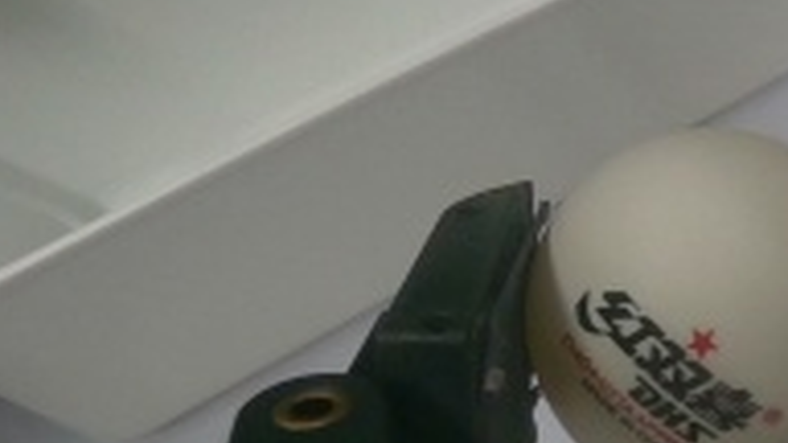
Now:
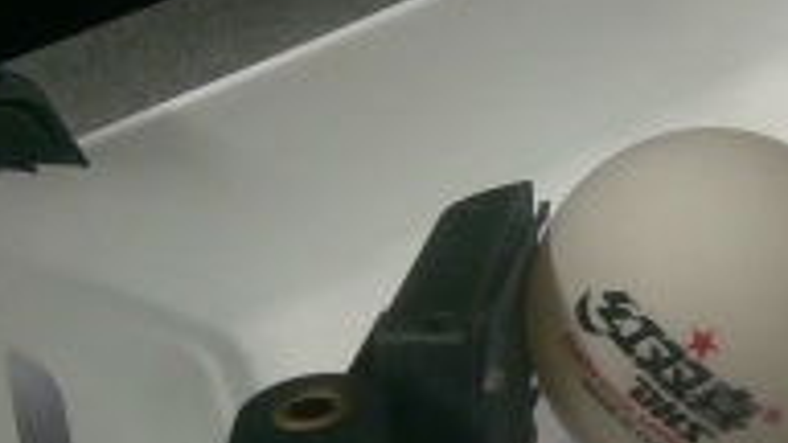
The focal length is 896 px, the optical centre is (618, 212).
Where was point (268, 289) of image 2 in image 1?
[136, 157]
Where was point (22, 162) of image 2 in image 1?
out of view
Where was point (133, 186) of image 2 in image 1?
out of view
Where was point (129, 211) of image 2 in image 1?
out of view
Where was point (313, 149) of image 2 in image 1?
[168, 13]
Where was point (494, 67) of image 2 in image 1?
out of view
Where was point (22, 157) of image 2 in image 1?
out of view
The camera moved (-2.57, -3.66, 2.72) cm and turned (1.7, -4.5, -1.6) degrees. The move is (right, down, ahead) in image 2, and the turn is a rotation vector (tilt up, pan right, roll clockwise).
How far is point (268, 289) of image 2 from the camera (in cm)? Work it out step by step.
Same point in image 1: (136, 157)
Lens distortion: small
Corrected for the turn = (136, 157) rotated by (-1.7, 4.5, 1.6) degrees = (225, 173)
Shift in y = 173 - 289 = -116 px
Pixels from centre = 173 - 212 = -39 px
Depth = (focal length * move down - pixels from centre * move ahead) / shift = (896 * (-3.66) - (-39) * 2.72) / (-116) = (-3279.36 - (-106.08)) / (-116) = -3173.28 / (-116) = 27.4 cm
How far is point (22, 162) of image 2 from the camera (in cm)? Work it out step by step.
Same point in image 1: out of view, so can't triangulate
Depth by eye ≈ 18.7 cm
